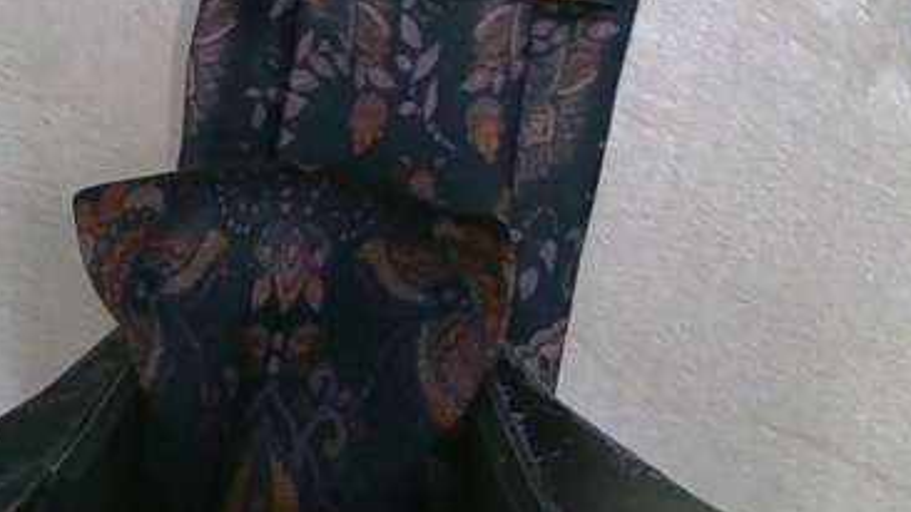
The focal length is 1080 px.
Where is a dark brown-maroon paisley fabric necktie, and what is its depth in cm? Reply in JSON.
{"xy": [324, 269], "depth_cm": 11.6}
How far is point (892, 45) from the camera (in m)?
0.170
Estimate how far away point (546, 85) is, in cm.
15.4
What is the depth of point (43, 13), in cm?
15.0
